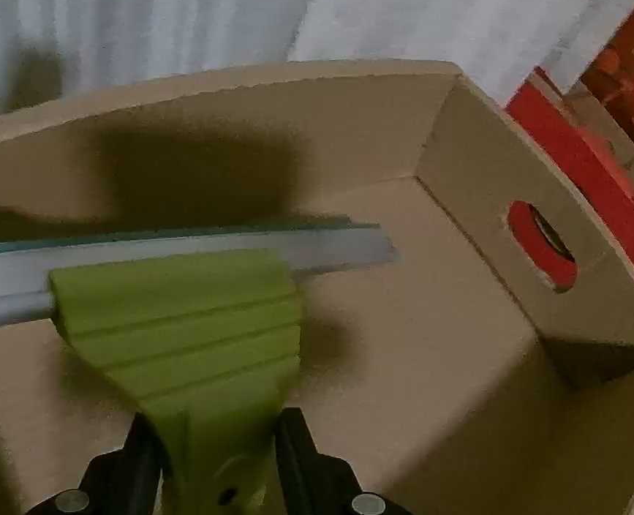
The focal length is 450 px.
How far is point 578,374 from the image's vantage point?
0.253 m

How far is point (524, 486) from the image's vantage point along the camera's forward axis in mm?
199

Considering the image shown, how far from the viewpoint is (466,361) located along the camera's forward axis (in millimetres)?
239

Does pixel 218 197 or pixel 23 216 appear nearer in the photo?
pixel 23 216

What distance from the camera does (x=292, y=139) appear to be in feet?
0.683

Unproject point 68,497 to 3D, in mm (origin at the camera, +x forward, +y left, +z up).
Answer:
(66, 45, -45)

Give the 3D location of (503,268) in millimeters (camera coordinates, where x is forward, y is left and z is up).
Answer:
(285, -126, -5)

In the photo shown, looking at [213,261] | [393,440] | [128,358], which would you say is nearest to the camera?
[128,358]

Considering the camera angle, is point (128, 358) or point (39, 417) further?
point (39, 417)

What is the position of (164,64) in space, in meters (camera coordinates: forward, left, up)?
(0.329, 0.117, 0.161)

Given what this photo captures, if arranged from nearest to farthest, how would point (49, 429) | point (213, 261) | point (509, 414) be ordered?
1. point (213, 261)
2. point (49, 429)
3. point (509, 414)

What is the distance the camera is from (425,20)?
296 mm

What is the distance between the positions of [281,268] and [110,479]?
0.079m

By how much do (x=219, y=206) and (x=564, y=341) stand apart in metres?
0.228

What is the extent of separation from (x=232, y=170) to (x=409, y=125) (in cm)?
12.6

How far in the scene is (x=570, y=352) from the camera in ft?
0.842

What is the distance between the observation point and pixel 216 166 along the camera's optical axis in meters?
0.187

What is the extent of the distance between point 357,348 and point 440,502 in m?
0.086

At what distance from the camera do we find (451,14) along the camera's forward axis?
0.991 ft

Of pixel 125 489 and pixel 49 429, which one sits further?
pixel 49 429

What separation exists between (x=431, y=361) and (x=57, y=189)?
194 millimetres

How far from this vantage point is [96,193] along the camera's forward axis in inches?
6.00

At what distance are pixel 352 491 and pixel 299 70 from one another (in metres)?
0.163
